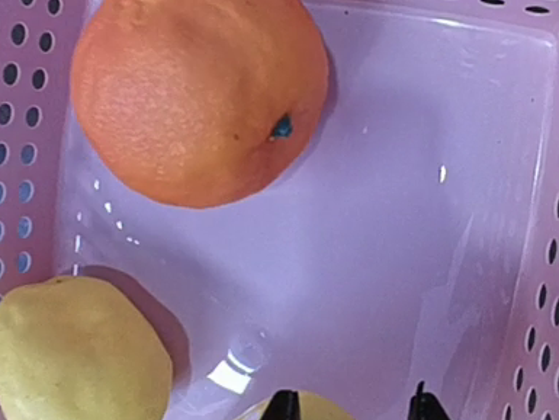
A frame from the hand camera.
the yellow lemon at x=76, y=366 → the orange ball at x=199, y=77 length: 10 cm
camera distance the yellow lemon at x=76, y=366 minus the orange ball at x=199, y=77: 4 cm
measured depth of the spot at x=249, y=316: 19 cm
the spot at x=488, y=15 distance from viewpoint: 14 cm
